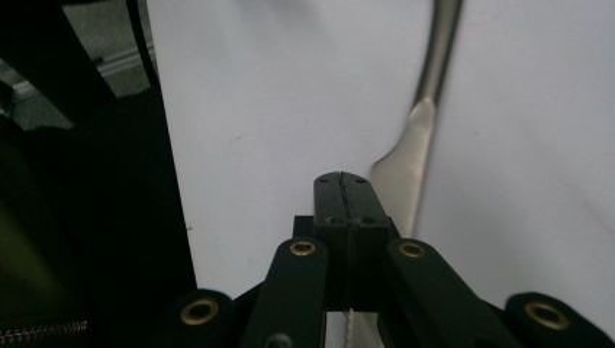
the blade at pixel (402, 180) z-depth - 5.1 inches
the spot at (244, 166) behind the spot at (341, 238) (depth) - 2.9 inches
measured depth of the spot at (434, 109) - 5.6 inches
the spot at (525, 145) depth (from camera) - 5.1 inches
camera depth of the spot at (441, 65) - 5.9 inches
